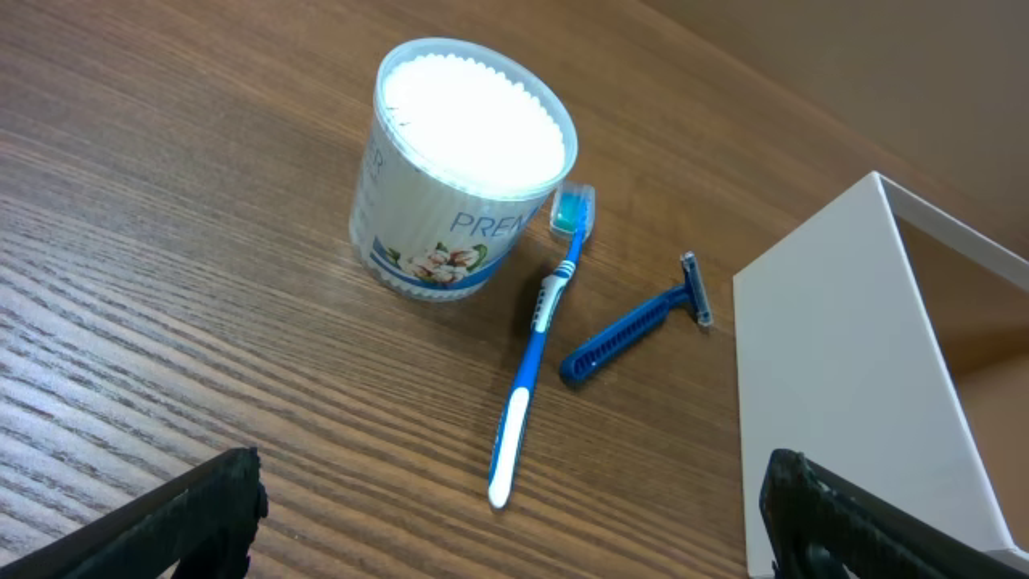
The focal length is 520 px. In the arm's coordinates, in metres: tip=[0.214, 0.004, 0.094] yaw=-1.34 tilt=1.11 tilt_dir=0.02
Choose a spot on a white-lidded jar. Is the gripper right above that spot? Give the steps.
White-lidded jar: at (441, 217)
Going straight down, the gripper lands at: (387, 556)
Gap right in the picture ~ -0.008 m (measured parallel to the ground, though from here the point appears right of the landing spot)
Gap up in the picture ~ 0.105 m
Picture right, in the arm's axes = (cos(yaw), sin(yaw)) = (cos(-1.34), sin(-1.34)) = (0.229, -0.973)
Picture up, in the arm's axes = (-sin(yaw), cos(yaw)) = (0.973, 0.229)
Move = gap right * picture right + gap up * picture up = -0.008 * (0.229, -0.973) + 0.105 * (0.973, 0.229) = (0.100, 0.032) m
Target = tip + move = (0.214, 0.004) + (0.100, 0.032) = (0.314, 0.036) m
Distance to move = sqrt(0.100**2 + 0.032**2) = 0.105 m
Lined up (within 0.02 m)? 0.105 >= 0.02, so no
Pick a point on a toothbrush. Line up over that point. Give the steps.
Toothbrush: at (573, 201)
Going straight down, the gripper lands at: (387, 556)
Gap right in the picture ~ 0.079 m
Gap up in the picture ~ 0.191 m
Picture right, in the arm's axes = (cos(yaw), sin(yaw)) = (cos(-1.34), sin(-1.34)) = (0.229, -0.973)
Picture up, in the arm's axes = (-sin(yaw), cos(yaw)) = (0.973, 0.229)
Move = gap right * picture right + gap up * picture up = 0.079 * (0.229, -0.973) + 0.191 * (0.973, 0.229) = (0.204, -0.033) m
Target = tip + move = (0.214, 0.004) + (0.204, -0.033) = (0.418, -0.029) m
Distance to move = sqrt(0.204**2 + (-0.033)**2) = 0.207 m
Lined up before moving (within 0.02 m)? 0.207 >= 0.02, so no
